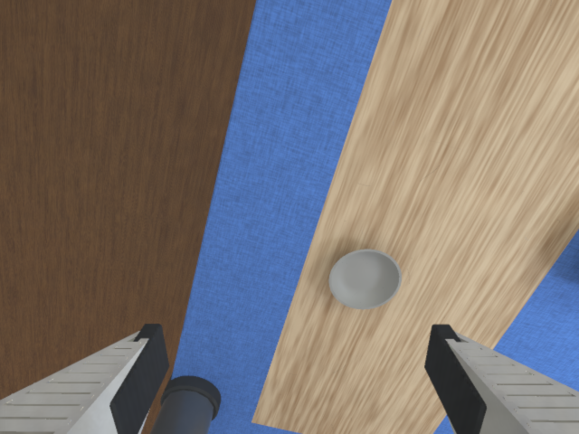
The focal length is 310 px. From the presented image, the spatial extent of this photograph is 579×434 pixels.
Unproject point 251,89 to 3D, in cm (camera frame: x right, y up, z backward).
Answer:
(-3.8, 12.8, -31.5)

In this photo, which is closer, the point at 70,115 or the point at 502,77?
the point at 502,77

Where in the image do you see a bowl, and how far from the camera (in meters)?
(365,278), 0.392 meters

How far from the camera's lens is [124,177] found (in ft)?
3.742

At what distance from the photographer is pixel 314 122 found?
325 millimetres

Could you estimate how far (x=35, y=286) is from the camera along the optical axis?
135.6 cm

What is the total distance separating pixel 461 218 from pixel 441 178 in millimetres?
56

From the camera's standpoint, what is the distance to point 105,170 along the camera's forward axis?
113.3 cm

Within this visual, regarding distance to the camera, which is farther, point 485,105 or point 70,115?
point 70,115

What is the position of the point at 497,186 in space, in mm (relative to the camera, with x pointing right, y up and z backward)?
(226, 33, -342)

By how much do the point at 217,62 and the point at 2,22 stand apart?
2.184ft

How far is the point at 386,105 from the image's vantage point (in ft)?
1.032

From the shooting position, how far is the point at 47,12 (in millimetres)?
944

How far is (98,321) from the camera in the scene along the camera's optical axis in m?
1.418

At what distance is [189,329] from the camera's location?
0.443 m

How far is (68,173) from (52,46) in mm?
413

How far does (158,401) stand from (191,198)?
3.802 feet

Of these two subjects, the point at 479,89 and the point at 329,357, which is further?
the point at 329,357
